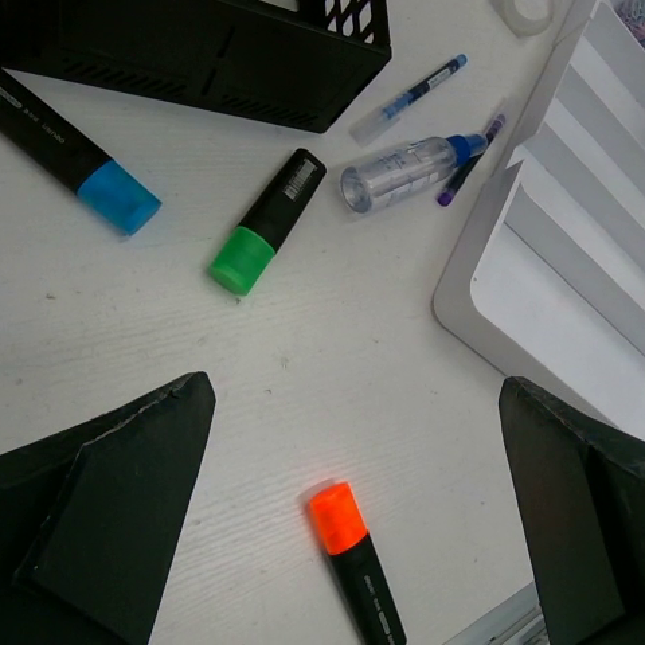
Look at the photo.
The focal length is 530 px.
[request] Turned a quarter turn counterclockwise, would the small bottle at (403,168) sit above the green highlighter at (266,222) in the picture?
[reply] yes
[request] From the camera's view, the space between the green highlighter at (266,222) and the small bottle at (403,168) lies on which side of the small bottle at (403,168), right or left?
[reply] left
